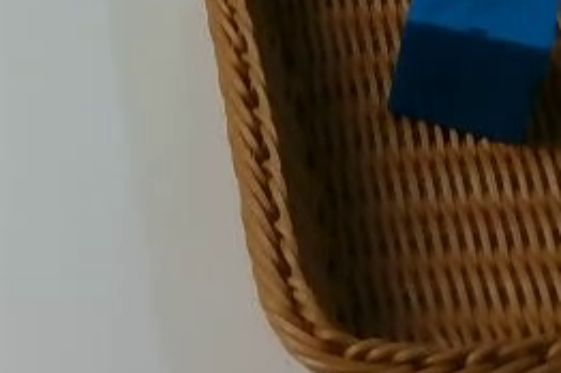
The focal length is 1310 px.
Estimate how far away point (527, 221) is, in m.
0.474
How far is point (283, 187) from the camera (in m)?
0.420
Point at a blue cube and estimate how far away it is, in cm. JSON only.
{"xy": [480, 33], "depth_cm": 46.1}
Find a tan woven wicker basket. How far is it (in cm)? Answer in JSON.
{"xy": [437, 269], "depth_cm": 46.3}
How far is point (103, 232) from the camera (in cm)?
48.9
